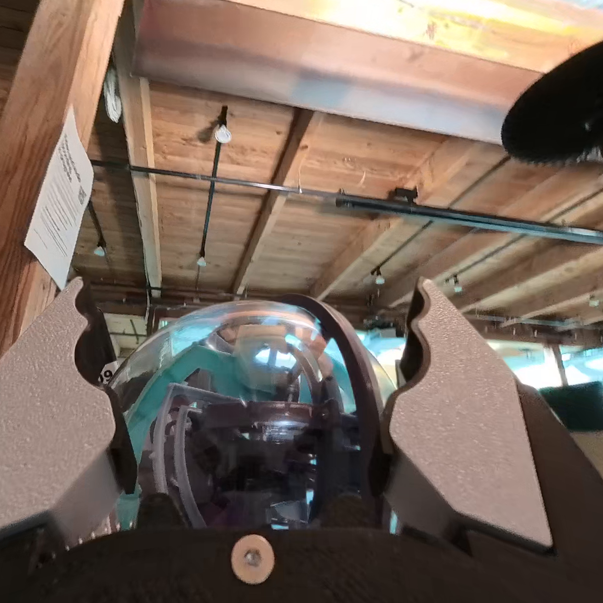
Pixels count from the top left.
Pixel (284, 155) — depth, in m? 3.243
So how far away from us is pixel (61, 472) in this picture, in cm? 5.8
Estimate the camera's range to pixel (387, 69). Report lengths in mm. 1964
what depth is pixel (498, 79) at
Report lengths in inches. 82.5
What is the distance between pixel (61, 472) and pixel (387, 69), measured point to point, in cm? 230.4
